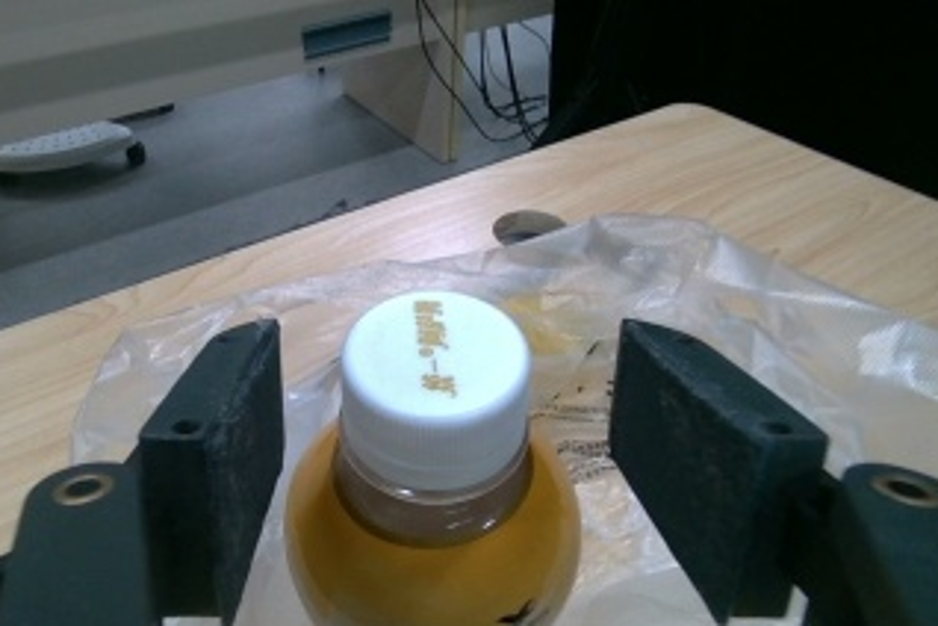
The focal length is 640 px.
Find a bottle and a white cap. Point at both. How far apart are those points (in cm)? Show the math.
Bottle: at (429, 506), depth ≈ 10.1 cm
White cap: at (435, 352), depth ≈ 9.8 cm
Difference across the image ≈ 2.4 cm
Depth difference = 10.1 - 9.8 = 0.3 cm
Distance = sqrt(difference across the image^2 + depth difference^2) = sqrt(2.4^2 + 0.3^2) = 2.4 cm
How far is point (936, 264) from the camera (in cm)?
37.8
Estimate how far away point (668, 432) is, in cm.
8.6
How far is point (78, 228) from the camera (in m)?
1.526
